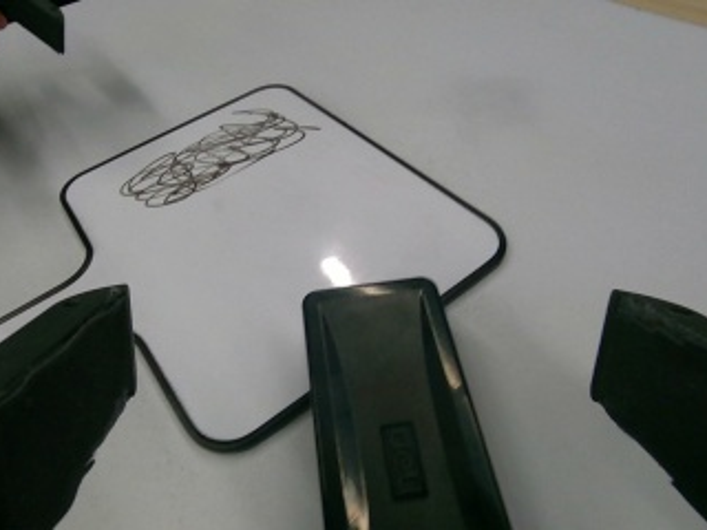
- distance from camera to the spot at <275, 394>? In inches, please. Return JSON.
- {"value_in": 7.0}
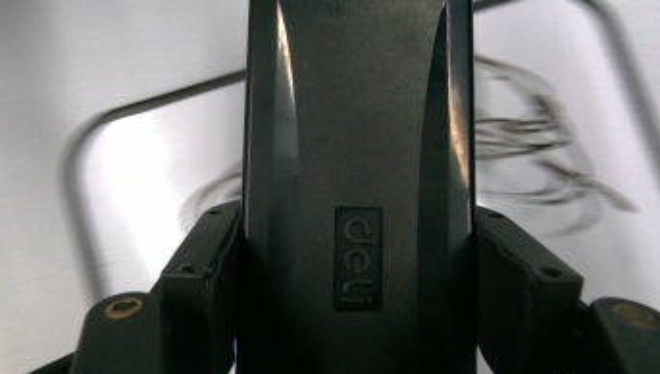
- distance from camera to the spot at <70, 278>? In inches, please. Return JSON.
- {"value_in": 4.4}
